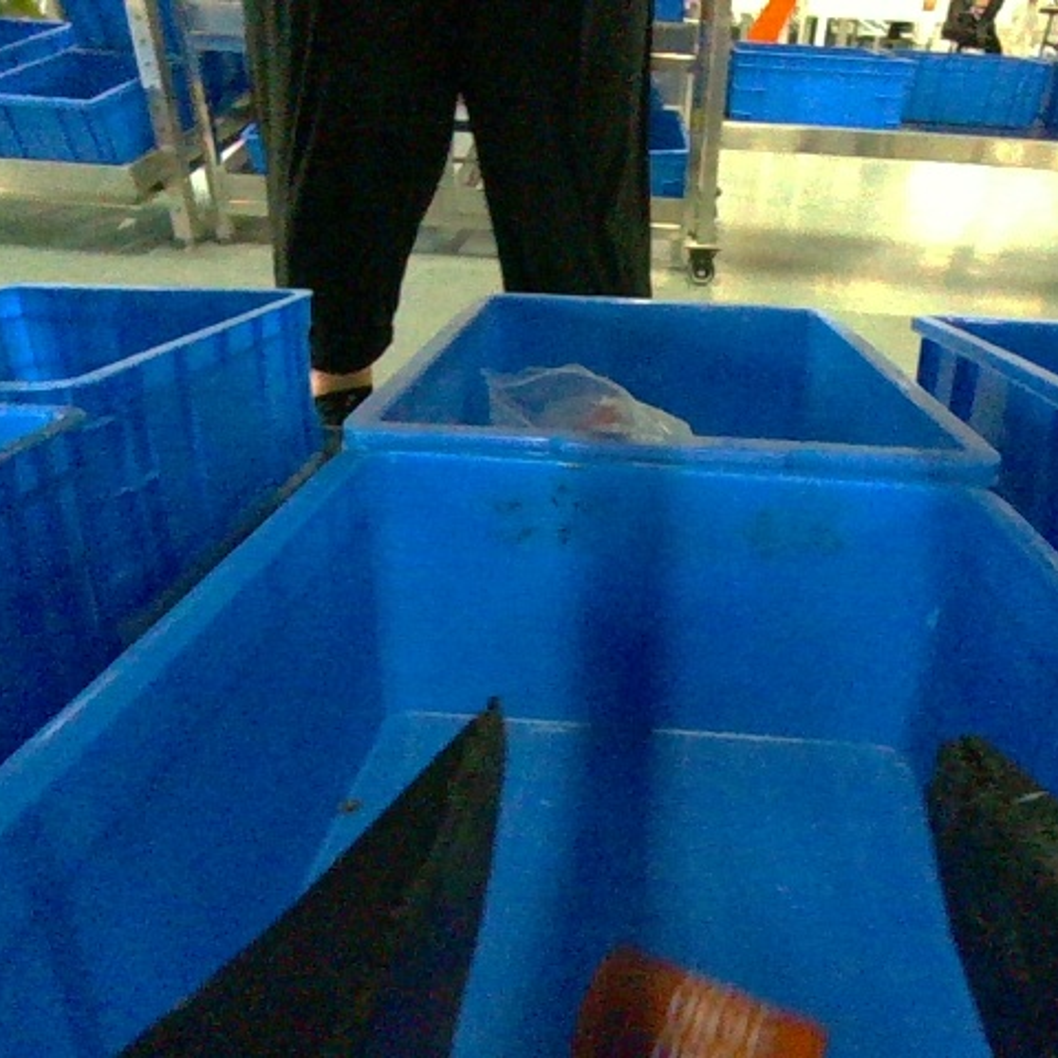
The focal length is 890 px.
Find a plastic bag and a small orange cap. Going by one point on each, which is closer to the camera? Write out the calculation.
Plastic bag: at (571, 402), depth ≈ 69.4 cm
Small orange cap: at (695, 1019), depth ≈ 28.4 cm
Comparison: 28.4 < 69.4
Closer to the camera: small orange cap
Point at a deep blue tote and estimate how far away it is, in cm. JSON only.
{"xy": [618, 565], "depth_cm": 45.4}
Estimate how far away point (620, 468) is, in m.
0.436
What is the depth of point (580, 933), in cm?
36.8
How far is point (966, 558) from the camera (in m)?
0.422
